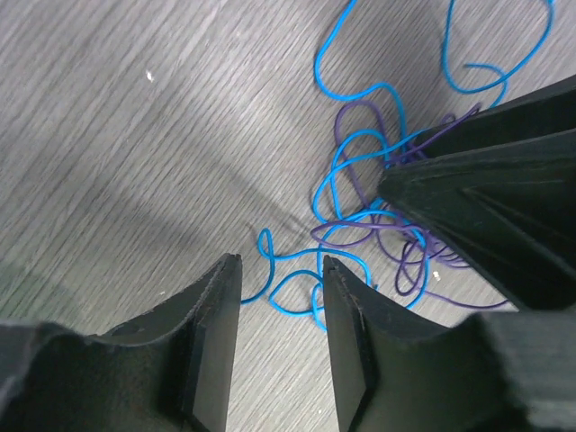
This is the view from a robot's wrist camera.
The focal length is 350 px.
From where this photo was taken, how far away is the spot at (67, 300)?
roughly 0.144 m
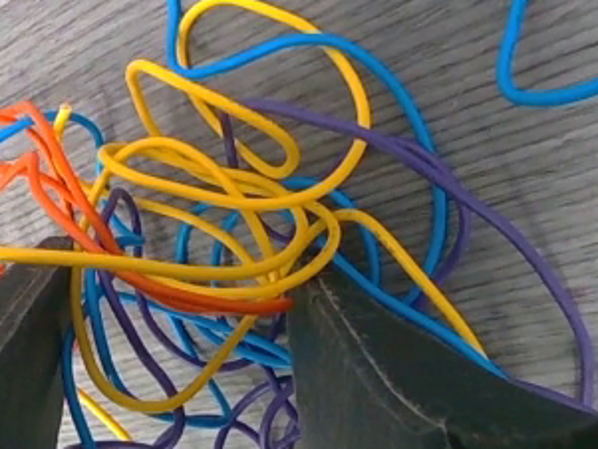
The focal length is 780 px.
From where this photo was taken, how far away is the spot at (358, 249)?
roughly 0.145 m
